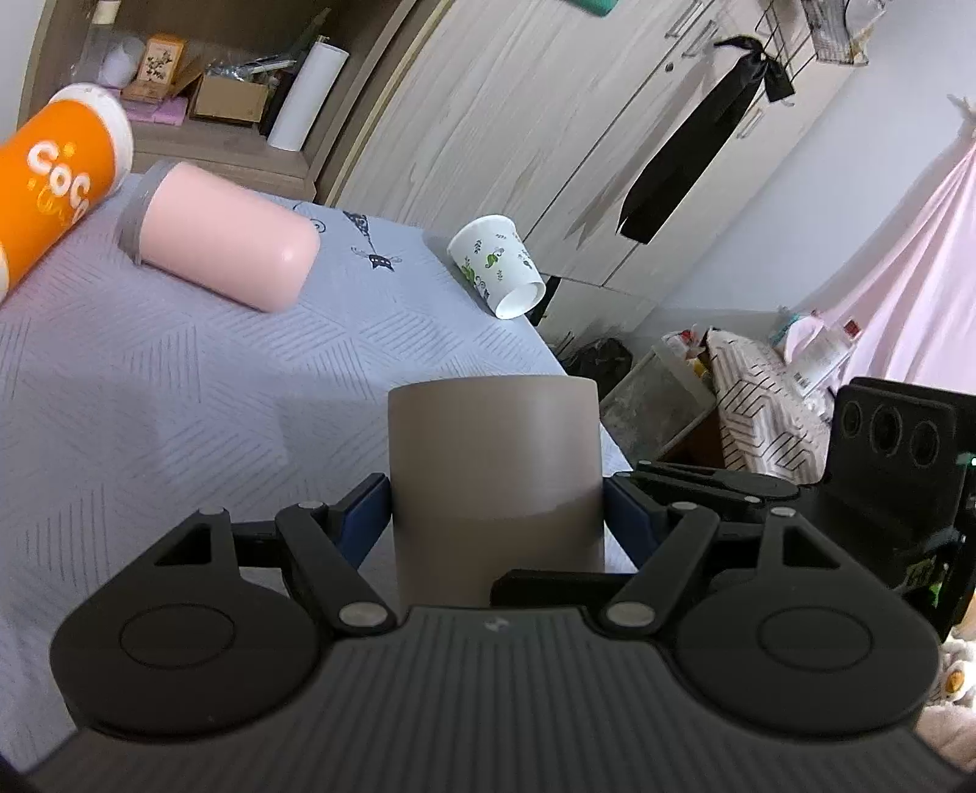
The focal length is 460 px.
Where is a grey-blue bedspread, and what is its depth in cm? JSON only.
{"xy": [183, 378], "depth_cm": 18.4}
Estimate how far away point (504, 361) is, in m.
0.367
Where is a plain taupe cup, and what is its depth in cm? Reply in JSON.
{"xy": [496, 470], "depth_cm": 11.4}
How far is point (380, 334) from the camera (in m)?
0.299
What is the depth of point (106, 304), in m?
0.175
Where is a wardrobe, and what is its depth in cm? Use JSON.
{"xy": [549, 122], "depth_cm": 64.7}
